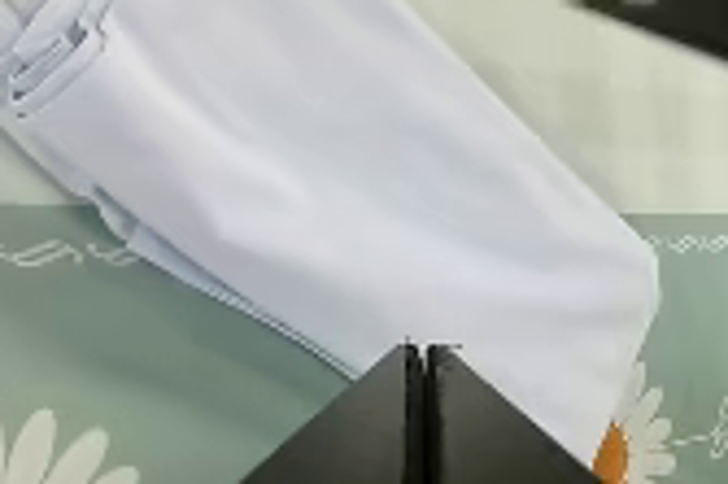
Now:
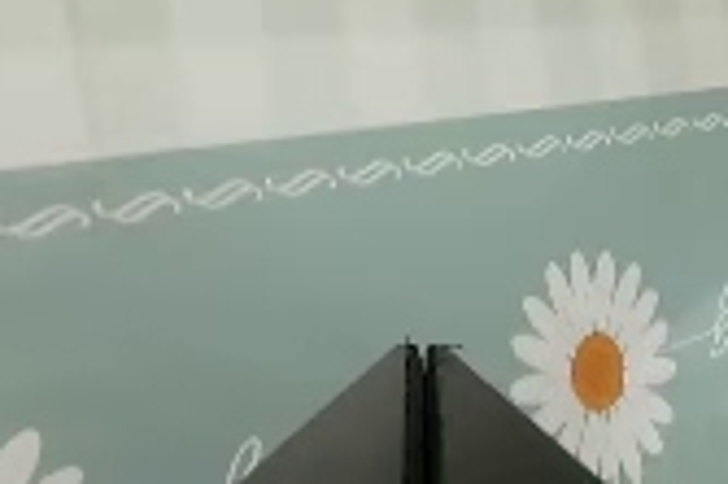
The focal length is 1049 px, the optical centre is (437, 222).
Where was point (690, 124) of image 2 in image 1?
[700, 243]
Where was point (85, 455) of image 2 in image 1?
[147, 456]
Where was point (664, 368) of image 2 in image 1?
[665, 462]
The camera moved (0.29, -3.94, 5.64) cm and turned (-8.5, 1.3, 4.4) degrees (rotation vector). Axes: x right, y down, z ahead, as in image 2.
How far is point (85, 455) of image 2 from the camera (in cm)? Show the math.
In image 1: (147, 456)
Lens distortion: small
With the camera's turn undone = (147, 456) rotated by (8.5, -1.3, -4.4) degrees = (141, 320)
Disparity in y = 320 − 455 = -135 px
Pixels from centre = 320 − 222 = 98 px
Depth = (focal length × move down − pixels from centre × move ahead) / disparity = (1049 × (-3.94) − 98 × 5.64) / (-135) = (-4133.06 − 552.72) / (-135) = -4685.78 / (-135) = 34.7 cm
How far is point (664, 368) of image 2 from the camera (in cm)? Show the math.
In image 1: (665, 462)
Lens distortion: small
With the camera's turn undone = (665, 462) rotated by (8.5, -1.3, -4.4) degrees = (647, 285)
Disparity in y = 285 − 368 = -83 px
Pixels from centre = 285 − 222 = 63 px
Depth = (focal length × move down − pixels from centre × move ahead) / disparity = (1049 × (-3.94) − 63 × 5.64) / (-83) = (-4133.06 − 355.32) / (-83) = -4488.38 / (-83) = 54.1 cm
